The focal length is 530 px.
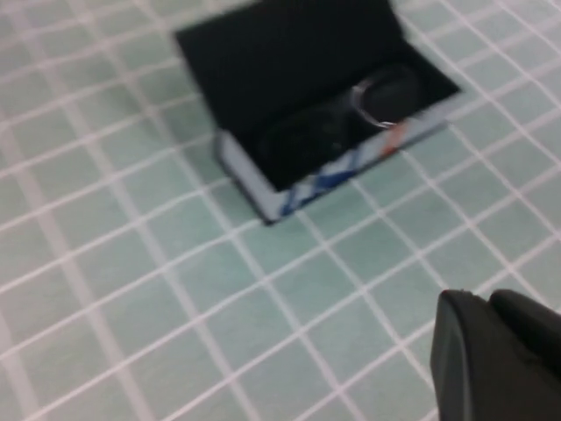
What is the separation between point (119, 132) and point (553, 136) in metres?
0.324

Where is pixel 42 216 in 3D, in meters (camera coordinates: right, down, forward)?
(-0.150, -0.004, 0.342)

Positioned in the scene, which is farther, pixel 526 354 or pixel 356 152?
pixel 356 152

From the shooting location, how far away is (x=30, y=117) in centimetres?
38.2

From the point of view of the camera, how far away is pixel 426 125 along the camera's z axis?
375mm

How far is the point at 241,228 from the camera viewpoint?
0.348m

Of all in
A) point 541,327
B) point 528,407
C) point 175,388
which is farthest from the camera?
point 175,388

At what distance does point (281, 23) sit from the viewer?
36.6cm

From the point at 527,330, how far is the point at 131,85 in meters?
0.370

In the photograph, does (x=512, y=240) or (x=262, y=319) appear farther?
(x=512, y=240)

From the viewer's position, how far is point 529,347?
0.085m

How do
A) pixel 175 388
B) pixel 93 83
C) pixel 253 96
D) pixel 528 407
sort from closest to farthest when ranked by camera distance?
pixel 528 407
pixel 175 388
pixel 253 96
pixel 93 83

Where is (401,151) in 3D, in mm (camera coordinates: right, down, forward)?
(91, -52, 389)

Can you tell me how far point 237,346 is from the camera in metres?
0.309

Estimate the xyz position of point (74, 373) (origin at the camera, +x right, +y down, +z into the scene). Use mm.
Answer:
(-111, 83, 293)

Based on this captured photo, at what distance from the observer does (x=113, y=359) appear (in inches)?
11.77

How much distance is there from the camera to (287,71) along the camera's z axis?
1.189ft

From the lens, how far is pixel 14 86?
1.302 ft

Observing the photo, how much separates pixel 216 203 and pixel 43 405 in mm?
155

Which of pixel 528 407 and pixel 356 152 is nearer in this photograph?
pixel 528 407

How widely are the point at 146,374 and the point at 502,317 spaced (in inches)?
9.43

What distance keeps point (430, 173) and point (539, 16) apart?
0.717ft

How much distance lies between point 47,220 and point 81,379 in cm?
10.7
